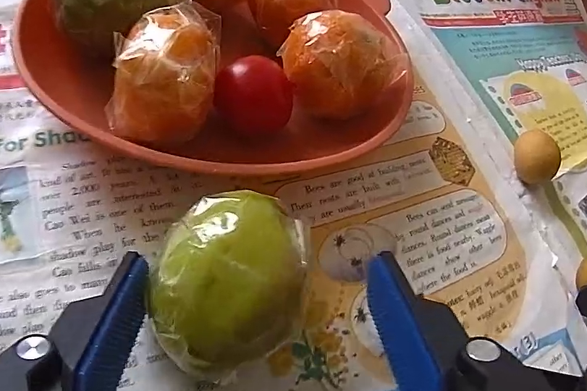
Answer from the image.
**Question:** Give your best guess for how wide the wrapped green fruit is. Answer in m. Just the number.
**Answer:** 0.038

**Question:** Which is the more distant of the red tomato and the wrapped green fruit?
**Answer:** red tomato

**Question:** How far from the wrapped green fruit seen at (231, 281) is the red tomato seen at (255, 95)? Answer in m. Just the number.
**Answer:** 0.072

